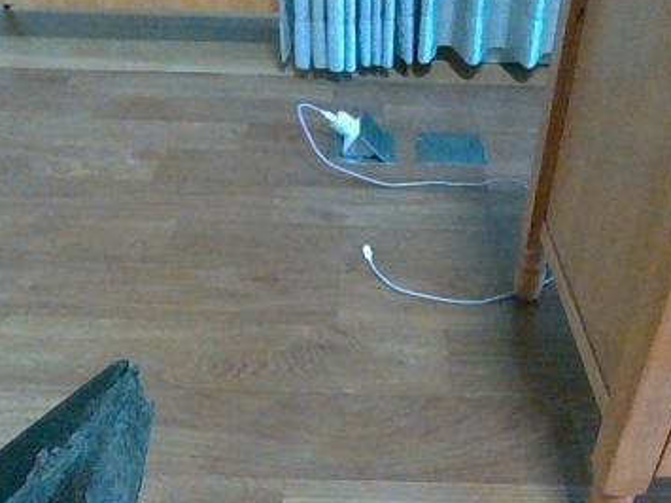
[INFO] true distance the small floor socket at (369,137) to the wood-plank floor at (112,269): 52.0 centimeters
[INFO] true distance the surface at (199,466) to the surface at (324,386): 16.6 centimeters
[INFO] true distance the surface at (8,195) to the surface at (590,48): 87.7 centimeters
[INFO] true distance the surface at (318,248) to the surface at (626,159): 55.3 centimeters
